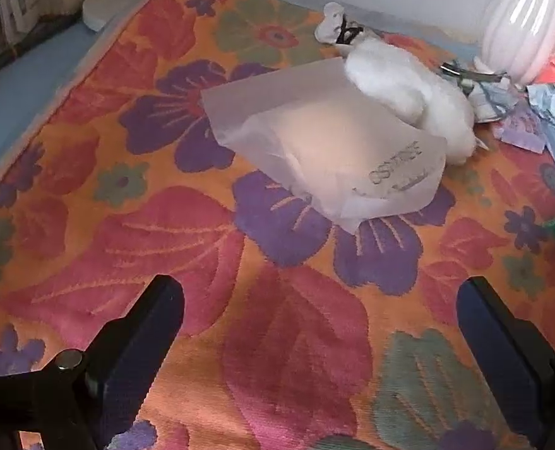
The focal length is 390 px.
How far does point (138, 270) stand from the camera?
0.15 m

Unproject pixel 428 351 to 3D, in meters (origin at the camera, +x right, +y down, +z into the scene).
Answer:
(0.059, 0.053, 0.142)

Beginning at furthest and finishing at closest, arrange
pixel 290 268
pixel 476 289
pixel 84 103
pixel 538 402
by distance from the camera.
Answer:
pixel 84 103
pixel 290 268
pixel 476 289
pixel 538 402

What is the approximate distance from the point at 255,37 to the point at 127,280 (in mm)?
221

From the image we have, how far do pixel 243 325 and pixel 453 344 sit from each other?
85 millimetres

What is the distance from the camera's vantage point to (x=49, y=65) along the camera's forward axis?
0.815 ft

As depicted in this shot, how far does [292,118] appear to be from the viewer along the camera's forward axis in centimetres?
15.9

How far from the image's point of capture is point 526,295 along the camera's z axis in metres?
0.16

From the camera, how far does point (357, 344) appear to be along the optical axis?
0.466ft

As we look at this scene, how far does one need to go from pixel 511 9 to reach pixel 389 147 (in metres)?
0.24

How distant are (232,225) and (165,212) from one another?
30 mm

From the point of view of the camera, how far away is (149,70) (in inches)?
9.18

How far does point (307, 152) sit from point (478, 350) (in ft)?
0.31

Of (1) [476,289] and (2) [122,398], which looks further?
(1) [476,289]

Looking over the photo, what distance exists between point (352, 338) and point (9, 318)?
135 mm

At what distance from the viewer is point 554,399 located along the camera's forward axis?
0.06 m

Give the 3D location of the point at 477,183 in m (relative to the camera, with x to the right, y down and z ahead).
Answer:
(0.118, -0.022, 0.209)

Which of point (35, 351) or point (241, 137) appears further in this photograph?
point (241, 137)

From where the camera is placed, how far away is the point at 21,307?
0.420ft

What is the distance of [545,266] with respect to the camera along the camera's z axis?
0.17m

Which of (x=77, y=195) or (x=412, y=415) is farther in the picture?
(x=77, y=195)

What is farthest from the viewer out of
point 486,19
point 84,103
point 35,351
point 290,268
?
point 486,19

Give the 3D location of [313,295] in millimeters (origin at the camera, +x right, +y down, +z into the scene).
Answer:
(14, 28, 153)
